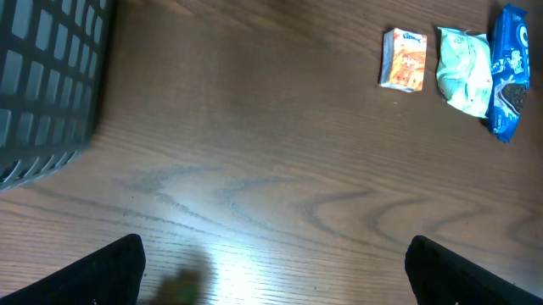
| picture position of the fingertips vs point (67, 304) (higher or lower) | higher |
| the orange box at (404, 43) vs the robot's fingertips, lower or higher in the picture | higher |
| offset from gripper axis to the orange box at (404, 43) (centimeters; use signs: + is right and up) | (16.7, 4.4) |
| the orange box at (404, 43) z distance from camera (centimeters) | 35.1 |
